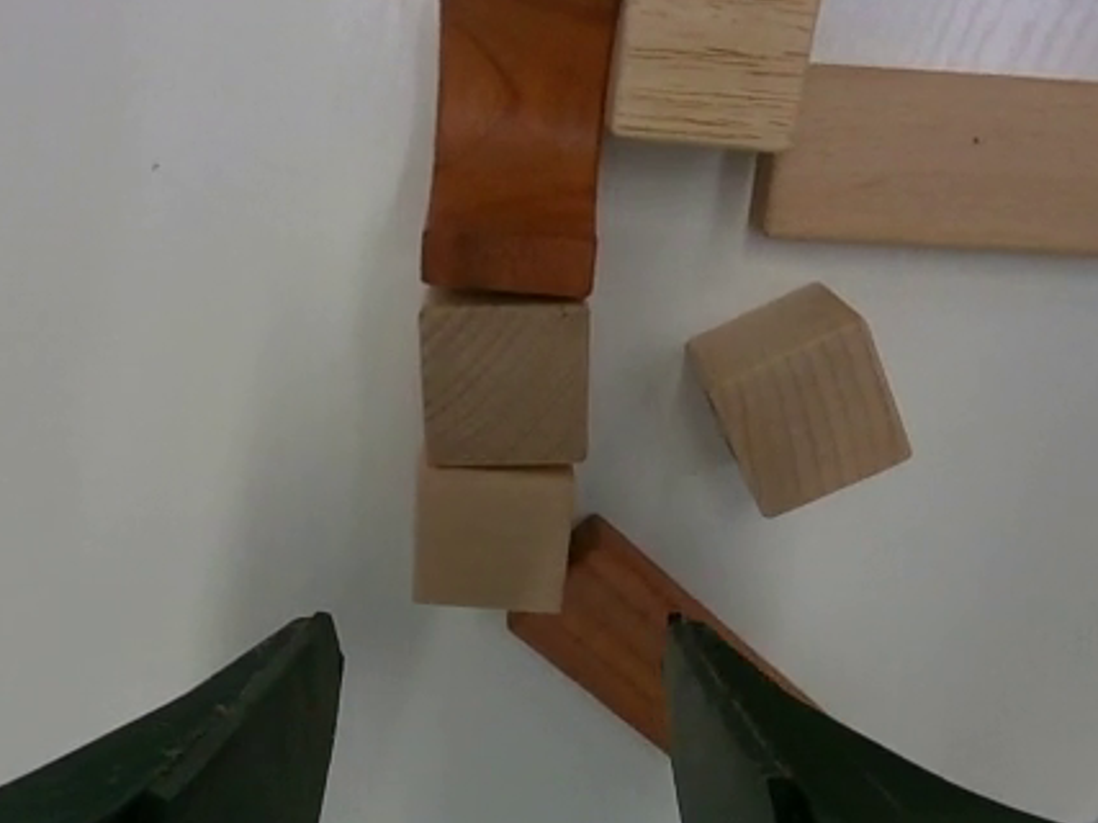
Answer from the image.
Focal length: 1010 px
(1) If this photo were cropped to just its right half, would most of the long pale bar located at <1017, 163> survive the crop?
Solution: yes
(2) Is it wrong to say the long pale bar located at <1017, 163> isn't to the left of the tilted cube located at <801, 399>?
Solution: no
